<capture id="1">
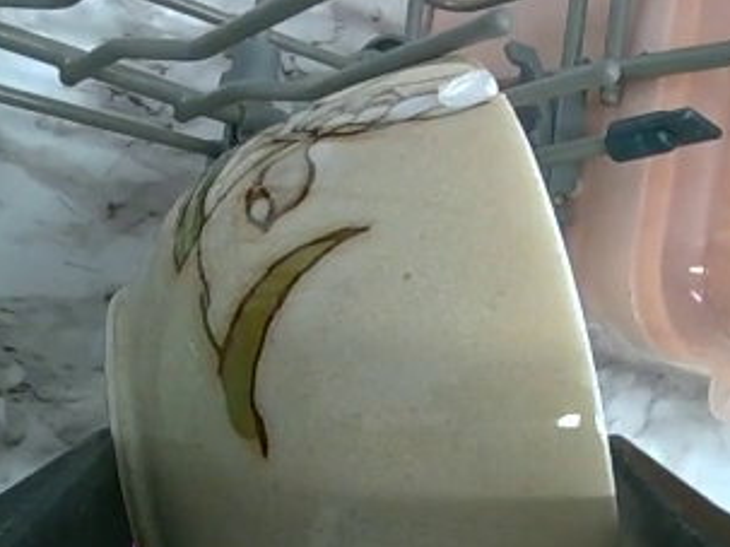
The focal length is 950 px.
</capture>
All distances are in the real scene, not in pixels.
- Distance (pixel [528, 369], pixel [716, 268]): 10.2 cm.
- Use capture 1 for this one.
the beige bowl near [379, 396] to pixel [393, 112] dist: 4.0 cm.
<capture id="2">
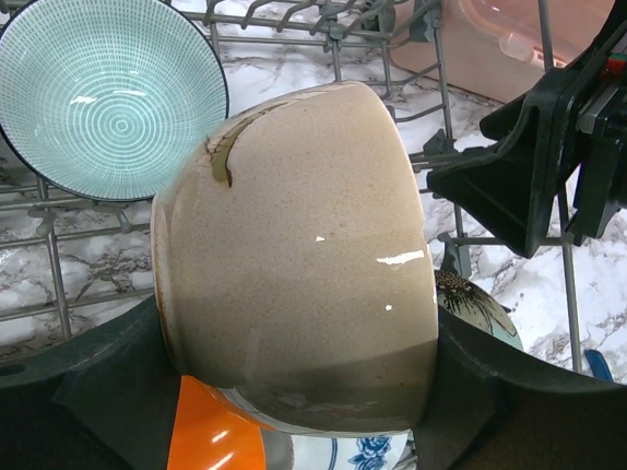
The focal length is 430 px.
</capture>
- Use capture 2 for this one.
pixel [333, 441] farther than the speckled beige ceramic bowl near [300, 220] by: 10.7 cm.
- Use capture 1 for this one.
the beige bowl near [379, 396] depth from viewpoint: 11.4 cm.
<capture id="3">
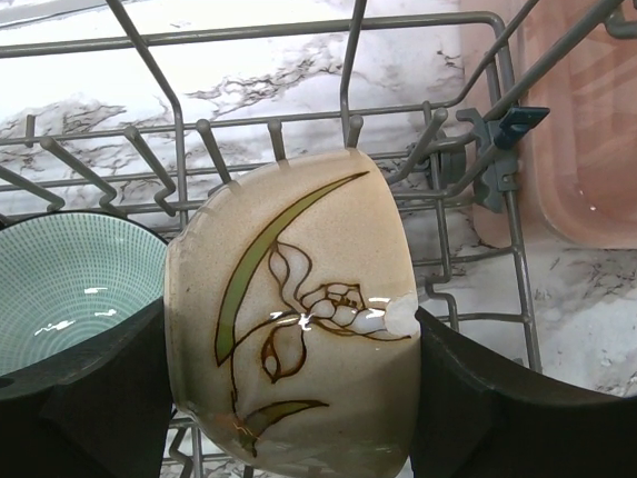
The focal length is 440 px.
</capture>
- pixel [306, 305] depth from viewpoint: 10.6 cm.
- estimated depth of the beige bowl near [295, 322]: 10.6 cm.
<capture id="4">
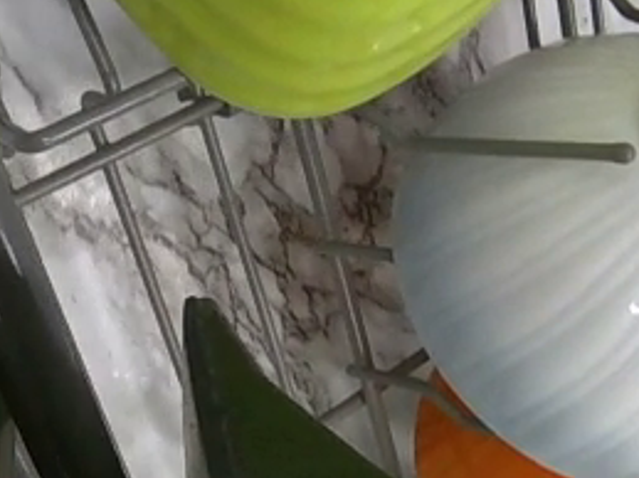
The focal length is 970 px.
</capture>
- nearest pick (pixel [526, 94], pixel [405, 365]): Pixel [526, 94].
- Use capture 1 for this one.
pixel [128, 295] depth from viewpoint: 14.2 cm.
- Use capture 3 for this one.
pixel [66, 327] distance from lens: 20.3 cm.
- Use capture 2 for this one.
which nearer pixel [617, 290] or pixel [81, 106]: Pixel [81, 106].
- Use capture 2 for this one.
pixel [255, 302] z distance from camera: 9.7 cm.
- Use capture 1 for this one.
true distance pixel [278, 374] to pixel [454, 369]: 2.2 cm.
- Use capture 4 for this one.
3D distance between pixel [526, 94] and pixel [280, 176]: 9.3 cm.
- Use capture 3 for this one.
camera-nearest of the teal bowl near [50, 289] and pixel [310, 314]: Pixel [310, 314].
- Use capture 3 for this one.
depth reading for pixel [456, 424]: 8.2 cm.
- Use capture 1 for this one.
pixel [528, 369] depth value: 11.1 cm.
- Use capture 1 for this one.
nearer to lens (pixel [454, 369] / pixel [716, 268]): Pixel [454, 369].
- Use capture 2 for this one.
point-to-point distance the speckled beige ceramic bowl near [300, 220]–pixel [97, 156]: 20.3 cm.
